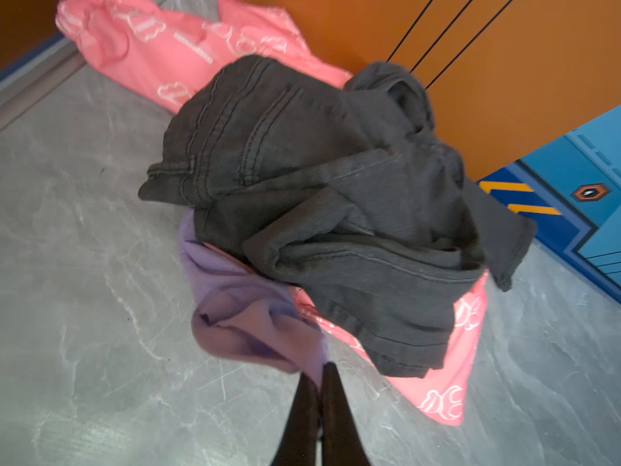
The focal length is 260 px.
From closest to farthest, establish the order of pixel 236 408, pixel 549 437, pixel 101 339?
pixel 101 339
pixel 236 408
pixel 549 437

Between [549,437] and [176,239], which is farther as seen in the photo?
[549,437]

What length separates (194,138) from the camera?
0.714ft

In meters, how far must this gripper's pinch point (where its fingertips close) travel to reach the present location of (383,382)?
0.260

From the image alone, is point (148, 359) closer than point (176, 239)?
Yes

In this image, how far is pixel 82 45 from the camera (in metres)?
0.271

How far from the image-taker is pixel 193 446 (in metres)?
0.229

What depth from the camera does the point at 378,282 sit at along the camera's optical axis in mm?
199

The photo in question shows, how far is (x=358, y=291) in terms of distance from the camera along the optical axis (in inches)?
8.49

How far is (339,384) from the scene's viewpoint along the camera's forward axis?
81mm

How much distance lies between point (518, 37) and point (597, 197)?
1.065 feet

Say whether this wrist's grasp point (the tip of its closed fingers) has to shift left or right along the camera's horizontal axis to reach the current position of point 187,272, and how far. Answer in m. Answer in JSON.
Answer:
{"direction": "left", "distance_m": 0.111}

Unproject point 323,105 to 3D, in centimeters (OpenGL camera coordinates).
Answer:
(1.2, 10.4, -22.6)

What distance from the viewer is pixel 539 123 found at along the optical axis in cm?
38.1

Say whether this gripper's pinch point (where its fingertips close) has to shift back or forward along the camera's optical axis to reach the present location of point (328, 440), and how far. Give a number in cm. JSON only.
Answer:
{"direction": "back", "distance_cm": 3.3}

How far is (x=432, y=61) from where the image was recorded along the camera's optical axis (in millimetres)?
372

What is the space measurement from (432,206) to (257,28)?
0.982 feet

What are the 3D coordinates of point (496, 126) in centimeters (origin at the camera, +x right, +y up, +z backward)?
(30.4, 16.4, -40.8)

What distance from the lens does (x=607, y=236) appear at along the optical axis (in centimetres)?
49.2

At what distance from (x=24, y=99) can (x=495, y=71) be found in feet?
1.791

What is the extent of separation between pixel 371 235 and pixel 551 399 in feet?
1.562

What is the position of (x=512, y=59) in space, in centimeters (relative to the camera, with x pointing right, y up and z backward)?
(27.3, 21.8, -33.4)

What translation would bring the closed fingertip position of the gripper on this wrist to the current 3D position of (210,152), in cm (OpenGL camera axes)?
(-8.0, 10.8, -11.0)

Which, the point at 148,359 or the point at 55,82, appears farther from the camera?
the point at 55,82

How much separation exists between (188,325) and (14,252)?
14.4 cm

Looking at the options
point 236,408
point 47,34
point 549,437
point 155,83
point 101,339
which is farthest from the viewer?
point 549,437

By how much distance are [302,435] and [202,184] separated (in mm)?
186
